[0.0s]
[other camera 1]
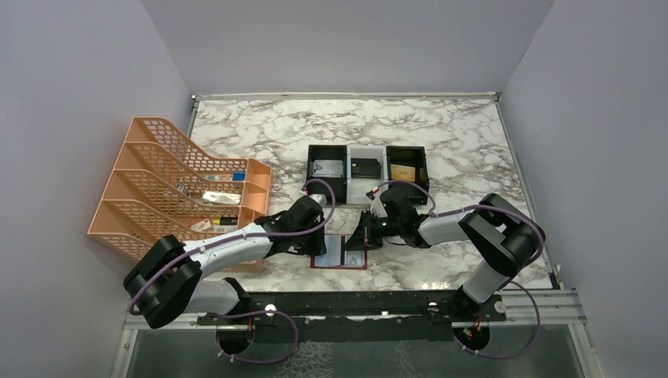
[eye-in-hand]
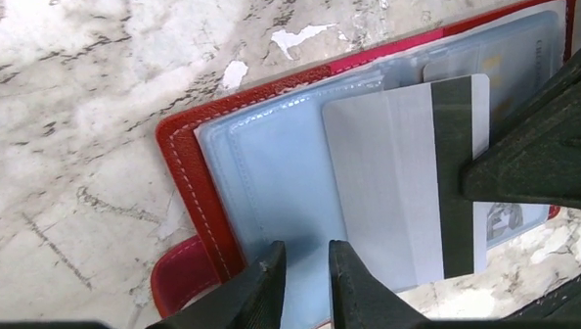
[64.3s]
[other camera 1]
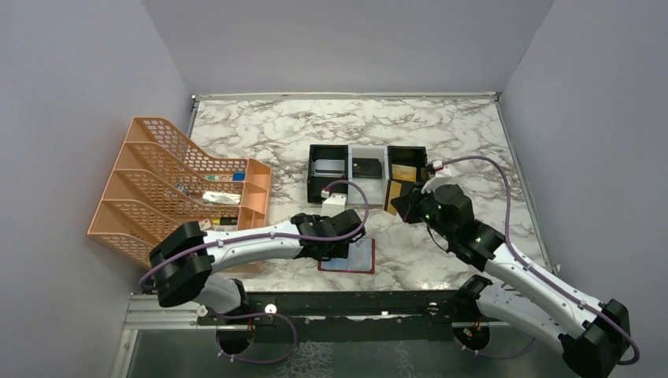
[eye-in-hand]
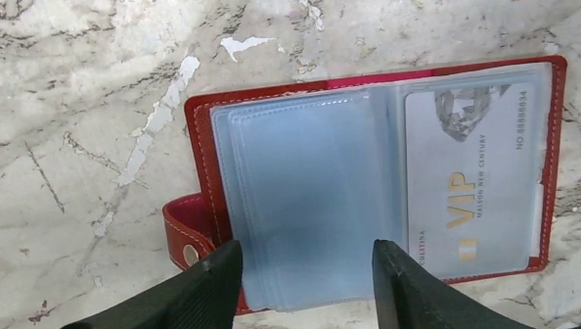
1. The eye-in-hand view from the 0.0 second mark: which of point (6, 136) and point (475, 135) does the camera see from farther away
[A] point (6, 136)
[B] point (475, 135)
B
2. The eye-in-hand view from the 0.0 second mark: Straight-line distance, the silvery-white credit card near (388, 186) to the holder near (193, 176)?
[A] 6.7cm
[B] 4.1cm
A
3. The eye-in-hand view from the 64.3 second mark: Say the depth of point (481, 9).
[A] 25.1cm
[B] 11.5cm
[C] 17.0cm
C
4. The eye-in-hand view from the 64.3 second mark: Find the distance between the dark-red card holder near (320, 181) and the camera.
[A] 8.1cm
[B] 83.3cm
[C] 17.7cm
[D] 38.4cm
C
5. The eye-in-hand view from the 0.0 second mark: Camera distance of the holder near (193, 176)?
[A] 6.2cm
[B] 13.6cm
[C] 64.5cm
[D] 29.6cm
B
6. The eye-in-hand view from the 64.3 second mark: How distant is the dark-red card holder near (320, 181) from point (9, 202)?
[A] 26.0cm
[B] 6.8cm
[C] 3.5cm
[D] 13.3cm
D
